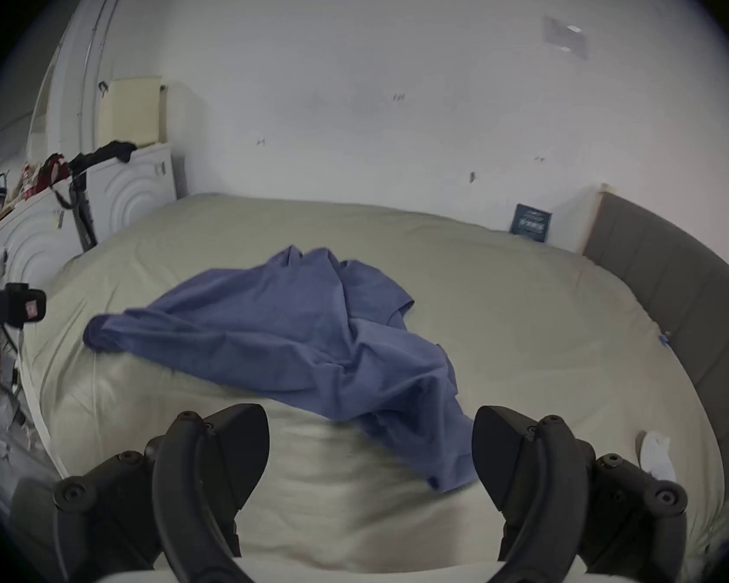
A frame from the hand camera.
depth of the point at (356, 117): 0.853m
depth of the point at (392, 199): 1.003m
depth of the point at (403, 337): 0.261m
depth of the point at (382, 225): 0.749m
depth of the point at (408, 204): 0.996m
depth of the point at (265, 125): 0.940m
